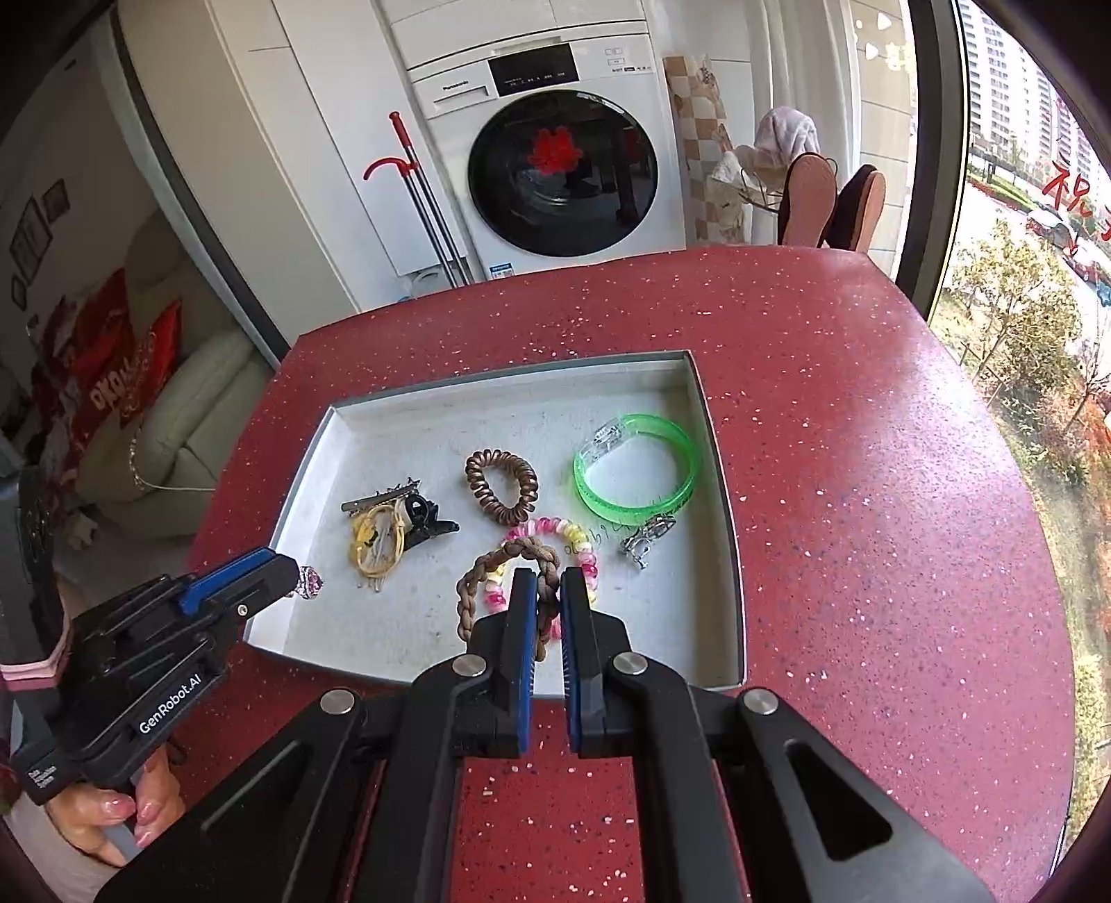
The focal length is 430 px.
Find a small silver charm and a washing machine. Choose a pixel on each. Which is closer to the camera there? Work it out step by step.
Small silver charm: pixel (657, 525), depth ≈ 22.2 cm
Washing machine: pixel (553, 136), depth ≈ 81.2 cm
Comparison: 22.2 < 81.2
Closer to the camera: small silver charm
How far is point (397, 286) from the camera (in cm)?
117.9
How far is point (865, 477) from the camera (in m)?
0.217
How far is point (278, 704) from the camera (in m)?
0.220
